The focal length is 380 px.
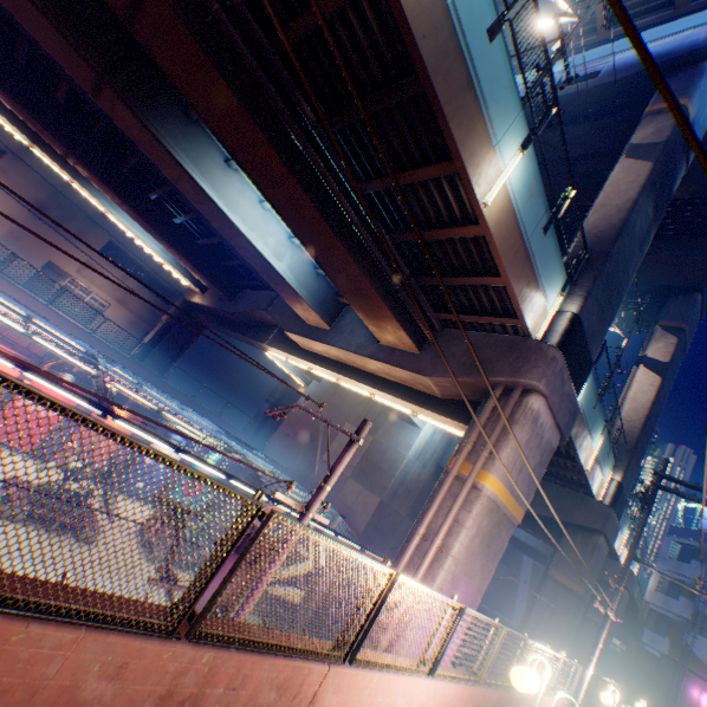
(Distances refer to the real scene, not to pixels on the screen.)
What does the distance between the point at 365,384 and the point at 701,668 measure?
33.5 metres

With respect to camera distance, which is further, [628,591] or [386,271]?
[628,591]

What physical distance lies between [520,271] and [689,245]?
20183mm

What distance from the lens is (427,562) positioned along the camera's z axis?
9.61 m

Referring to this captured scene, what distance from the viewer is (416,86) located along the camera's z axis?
7.01 metres

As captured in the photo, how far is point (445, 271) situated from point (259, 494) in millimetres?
9697

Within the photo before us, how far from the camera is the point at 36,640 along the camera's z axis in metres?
2.51

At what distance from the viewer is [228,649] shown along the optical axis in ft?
11.7

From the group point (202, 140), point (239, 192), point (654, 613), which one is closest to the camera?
point (202, 140)

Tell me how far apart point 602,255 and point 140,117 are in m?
15.3

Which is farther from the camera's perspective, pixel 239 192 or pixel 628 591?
pixel 628 591

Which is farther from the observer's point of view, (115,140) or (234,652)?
(115,140)

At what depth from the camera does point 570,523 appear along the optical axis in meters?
20.2

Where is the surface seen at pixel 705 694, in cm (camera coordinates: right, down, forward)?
(2412, 2334, 2611)

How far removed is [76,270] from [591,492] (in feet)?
151

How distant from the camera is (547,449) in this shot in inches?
479

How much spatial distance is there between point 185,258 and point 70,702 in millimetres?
23835

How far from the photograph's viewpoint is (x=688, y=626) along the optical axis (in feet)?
91.8

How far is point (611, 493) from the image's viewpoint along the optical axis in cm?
2021

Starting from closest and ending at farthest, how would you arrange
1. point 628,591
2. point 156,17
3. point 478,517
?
point 156,17
point 478,517
point 628,591

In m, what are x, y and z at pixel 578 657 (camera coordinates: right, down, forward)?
(16.08, 21.67, 27.21)

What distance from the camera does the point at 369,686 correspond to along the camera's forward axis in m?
5.20

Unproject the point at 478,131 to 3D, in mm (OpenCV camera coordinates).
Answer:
(2646, -4691, 7883)
